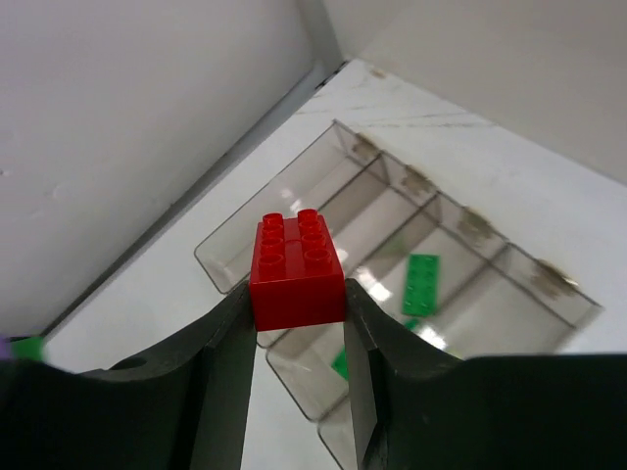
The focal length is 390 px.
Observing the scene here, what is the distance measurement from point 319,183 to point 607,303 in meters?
0.324

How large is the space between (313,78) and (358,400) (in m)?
0.690

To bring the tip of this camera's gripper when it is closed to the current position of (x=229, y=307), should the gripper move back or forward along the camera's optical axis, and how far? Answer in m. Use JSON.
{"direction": "back", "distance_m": 0.037}

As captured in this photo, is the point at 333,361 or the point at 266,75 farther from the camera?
the point at 266,75

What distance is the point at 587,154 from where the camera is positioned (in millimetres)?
376

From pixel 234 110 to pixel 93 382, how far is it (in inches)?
25.10

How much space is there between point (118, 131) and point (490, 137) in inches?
18.79

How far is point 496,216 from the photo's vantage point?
40.1cm

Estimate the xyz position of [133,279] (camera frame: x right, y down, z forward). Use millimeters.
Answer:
(-251, 58, 532)

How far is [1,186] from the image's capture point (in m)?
0.464

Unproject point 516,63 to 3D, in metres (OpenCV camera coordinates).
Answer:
(0.188, -0.163, 0.358)

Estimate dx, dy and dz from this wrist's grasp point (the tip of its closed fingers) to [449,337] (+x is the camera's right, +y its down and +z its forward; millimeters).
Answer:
(131, 75, 214)

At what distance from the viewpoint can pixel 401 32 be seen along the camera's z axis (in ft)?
1.496

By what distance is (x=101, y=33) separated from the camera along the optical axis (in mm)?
443

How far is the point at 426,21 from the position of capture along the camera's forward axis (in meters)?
0.407

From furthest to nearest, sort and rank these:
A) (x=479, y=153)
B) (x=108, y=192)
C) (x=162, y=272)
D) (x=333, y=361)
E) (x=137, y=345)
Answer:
(x=108, y=192) → (x=162, y=272) → (x=137, y=345) → (x=479, y=153) → (x=333, y=361)

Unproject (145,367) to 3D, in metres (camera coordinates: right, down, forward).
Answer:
(-0.030, 0.023, 0.069)

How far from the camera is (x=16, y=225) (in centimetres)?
50.2

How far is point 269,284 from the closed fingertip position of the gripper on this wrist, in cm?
2.6

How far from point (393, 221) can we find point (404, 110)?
166 millimetres

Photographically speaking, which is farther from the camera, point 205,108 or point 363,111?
point 205,108

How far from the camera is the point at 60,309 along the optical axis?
62.2cm

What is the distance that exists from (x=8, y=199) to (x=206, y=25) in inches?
13.31

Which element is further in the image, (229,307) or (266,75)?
(266,75)

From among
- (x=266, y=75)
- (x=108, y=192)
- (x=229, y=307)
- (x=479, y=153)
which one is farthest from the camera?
(x=266, y=75)

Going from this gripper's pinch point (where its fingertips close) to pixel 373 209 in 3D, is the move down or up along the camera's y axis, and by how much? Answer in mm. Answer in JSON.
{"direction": "up", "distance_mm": 53}

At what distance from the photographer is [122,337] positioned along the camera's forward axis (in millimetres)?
492
